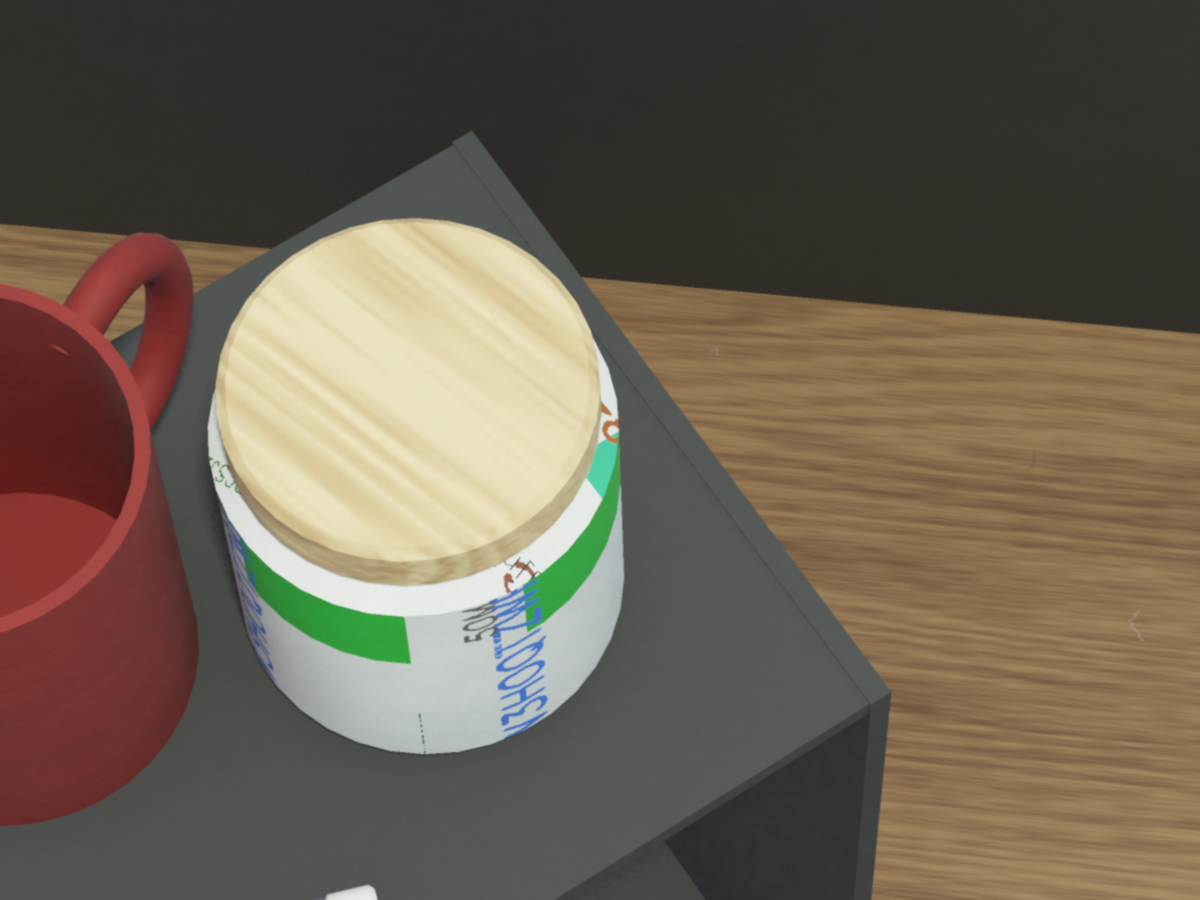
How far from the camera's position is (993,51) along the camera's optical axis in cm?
113.7

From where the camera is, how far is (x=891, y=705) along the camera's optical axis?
1210mm

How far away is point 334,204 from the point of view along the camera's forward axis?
1.248 meters

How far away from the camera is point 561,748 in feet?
3.061

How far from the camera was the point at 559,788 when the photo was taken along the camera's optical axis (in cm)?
92.9

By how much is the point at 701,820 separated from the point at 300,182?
224mm

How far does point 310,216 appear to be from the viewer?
4.121ft

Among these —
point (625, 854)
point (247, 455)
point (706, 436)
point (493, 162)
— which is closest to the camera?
point (247, 455)

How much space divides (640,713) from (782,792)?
0.116m

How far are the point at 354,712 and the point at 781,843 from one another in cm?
18.8

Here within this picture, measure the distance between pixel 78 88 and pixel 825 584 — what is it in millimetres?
241

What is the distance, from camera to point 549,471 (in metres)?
0.855

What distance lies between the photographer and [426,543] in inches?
33.44

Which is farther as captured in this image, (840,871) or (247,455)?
(840,871)

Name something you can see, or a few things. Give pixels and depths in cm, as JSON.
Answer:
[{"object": "jar", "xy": [420, 485], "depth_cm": 85.5}]

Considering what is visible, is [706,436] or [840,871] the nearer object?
[840,871]

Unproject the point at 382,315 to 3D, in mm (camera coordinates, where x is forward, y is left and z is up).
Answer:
(871, 42, 26)

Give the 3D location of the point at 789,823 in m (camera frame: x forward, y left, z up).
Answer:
(1.054, -0.044, -0.087)
